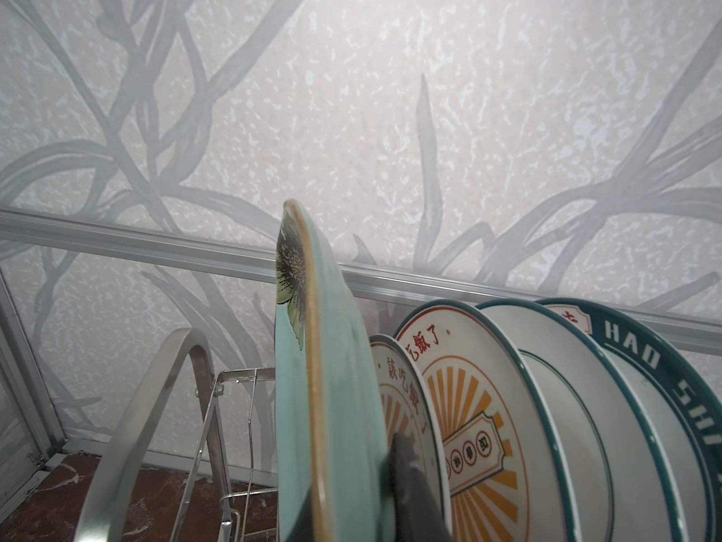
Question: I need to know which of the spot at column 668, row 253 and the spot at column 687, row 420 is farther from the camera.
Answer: The spot at column 668, row 253

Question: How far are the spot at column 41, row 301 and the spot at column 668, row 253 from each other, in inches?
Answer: 33.1 inches

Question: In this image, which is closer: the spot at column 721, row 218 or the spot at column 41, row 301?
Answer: The spot at column 721, row 218

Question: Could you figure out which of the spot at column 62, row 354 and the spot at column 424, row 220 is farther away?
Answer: The spot at column 62, row 354

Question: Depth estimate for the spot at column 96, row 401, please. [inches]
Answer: 21.0 inches

